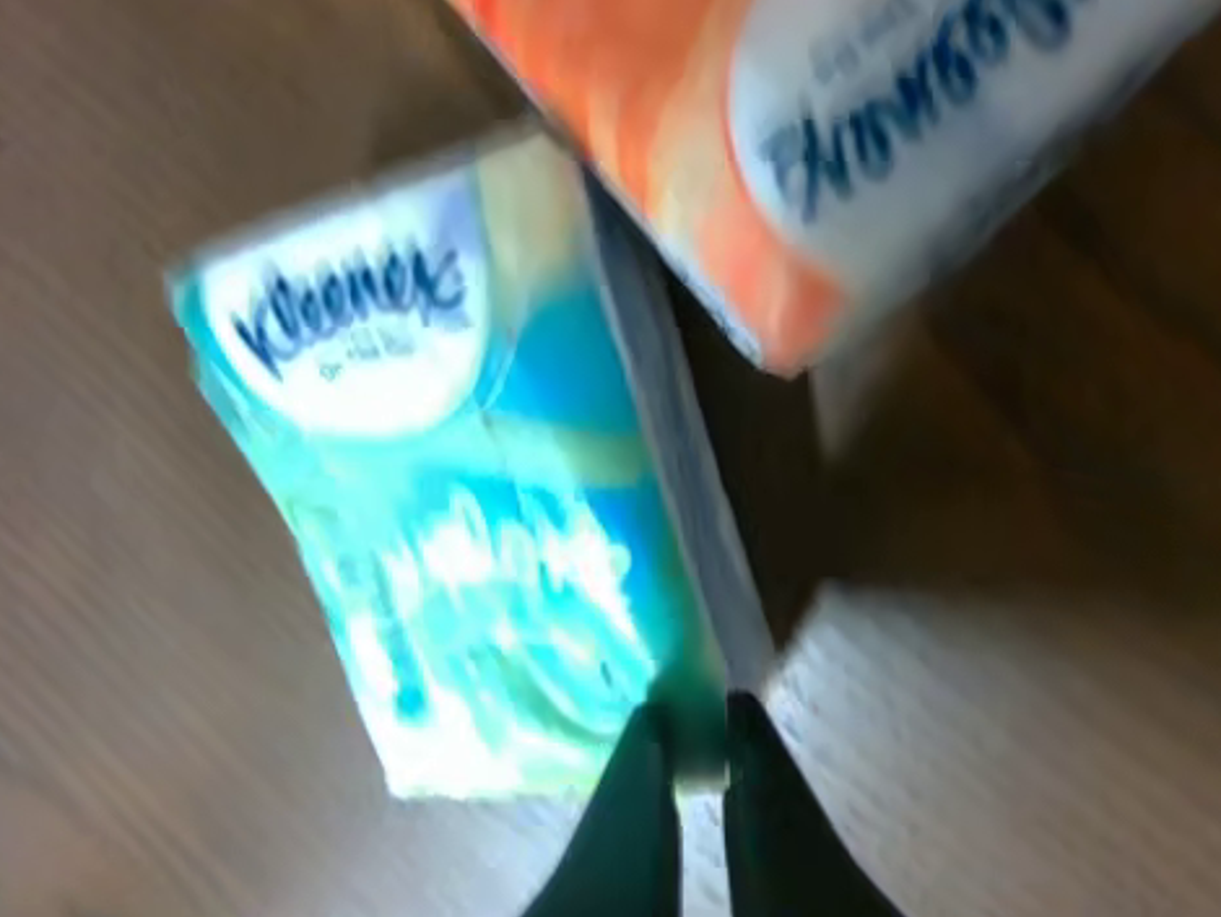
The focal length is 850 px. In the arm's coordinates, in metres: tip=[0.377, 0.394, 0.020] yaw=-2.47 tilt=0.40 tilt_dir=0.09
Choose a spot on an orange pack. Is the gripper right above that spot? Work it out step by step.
Orange pack: at (840, 125)
Where the gripper would land: (740, 665)
Error right in the picture ≈ 0.017 m
Error up in the picture ≈ 0.066 m
Picture right, in the arm's axes = (cos(yaw), sin(yaw)) = (cos(-2.47), sin(-2.47)) = (-0.783, -0.622)
Picture up, in the arm's axes = (-sin(yaw), cos(yaw)) = (0.622, -0.783)
Move = error right × picture right + error up × picture up = 0.017 × (-0.783, -0.622) + 0.066 × (0.622, -0.783) = (0.028, -0.062) m
Target = tip + move = (0.377, 0.394) + (0.028, -0.062) = (0.405, 0.332) m
Distance to move = √(0.028² + (-0.062)²) = 0.068 m
Lined up (within 0.02 m)? 0.068 ≥ 0.02, so no
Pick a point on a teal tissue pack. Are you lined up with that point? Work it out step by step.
Teal tissue pack: at (437, 489)
Where the gripper would land: (740, 665)
Error right in the picture ≈ -0.028 m
Error up in the picture ≈ 0.030 m
Picture right, in the arm's axes = (cos(yaw), sin(yaw)) = (cos(-2.47), sin(-2.47)) = (-0.783, -0.622)
Picture up, in the arm's axes = (-sin(yaw), cos(yaw)) = (0.622, -0.783)
Move = error right × picture right + error up × picture up = -0.028 × (-0.783, -0.622) + 0.030 × (0.622, -0.783) = (0.041, -0.006) m
Target = tip + move = (0.377, 0.394) + (0.041, -0.006) = (0.418, 0.388) m
Distance to move = √(0.041² + (-0.006)²) = 0.041 m
Lined up (within 0.02 m)? 0.041 ≥ 0.02, so no
